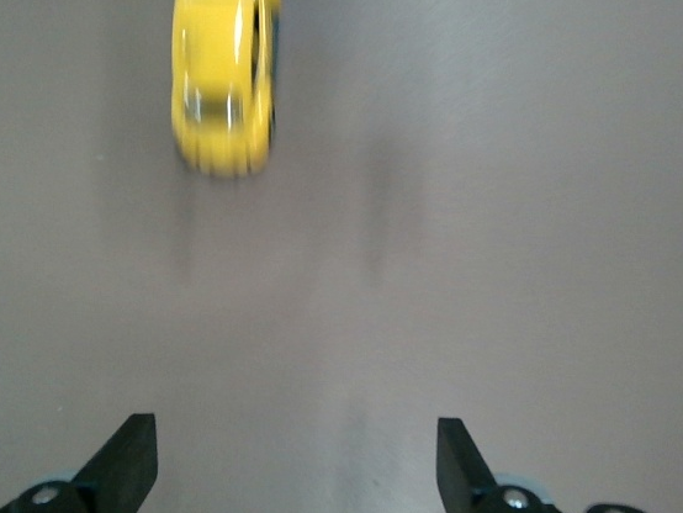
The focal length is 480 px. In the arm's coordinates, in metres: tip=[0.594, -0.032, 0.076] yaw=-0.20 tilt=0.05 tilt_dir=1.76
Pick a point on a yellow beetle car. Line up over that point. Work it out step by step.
Yellow beetle car: pixel (226, 10)
Spot straight below the gripper: (312, 360)
Gap right in the picture ≈ -0.027 m
Gap up in the picture ≈ 0.149 m
Picture right, in the arm's axes = (cos(yaw), sin(yaw)) = (cos(-0.20), sin(-0.20)) = (0.980, -0.199)
Picture up, in the arm's axes = (-sin(yaw), cos(yaw)) = (0.199, 0.980)
Move = gap right * picture right + gap up * picture up = -0.027 * (0.980, -0.199) + 0.149 * (0.199, 0.980) = (0.003, 0.151) m
Goal = tip + move = (0.594, -0.032) + (0.003, 0.151) = (0.597, 0.119) m
Length of the move = sqrt(0.003^2 + 0.151^2) = 0.151 m
Lined up before moving (within 0.02 m)? 0.151 >= 0.02, so no
